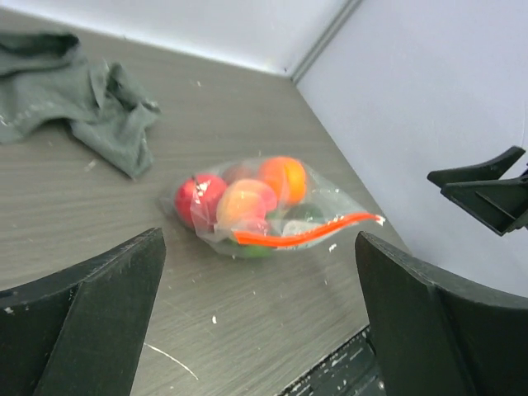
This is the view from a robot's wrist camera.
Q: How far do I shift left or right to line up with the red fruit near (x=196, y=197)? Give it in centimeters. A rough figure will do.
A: I'd say 9 cm left.
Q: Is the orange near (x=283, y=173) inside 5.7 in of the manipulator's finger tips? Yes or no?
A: No
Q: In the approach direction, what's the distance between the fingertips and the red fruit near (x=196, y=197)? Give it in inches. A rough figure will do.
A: Roughly 8 in ahead of the tips.
